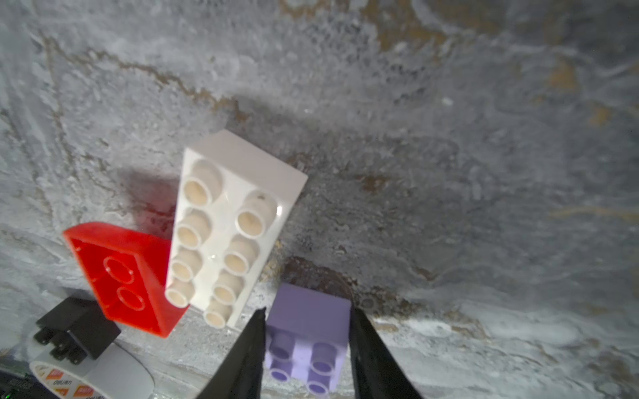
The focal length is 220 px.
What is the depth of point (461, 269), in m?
0.077
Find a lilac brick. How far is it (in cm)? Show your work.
Pixel: (309, 316)
Endpoints: (266, 329), (346, 351)
Size in the image = sqrt((346 - 266)**2 + (351 - 329)**2) = 83 px
Physical size ~ 3.0 cm
Depth = focal length * physical size / size in the image = 220 * 3.0 / 83 = 8.0 cm
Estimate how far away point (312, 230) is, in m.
0.084
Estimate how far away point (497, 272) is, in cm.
7.5
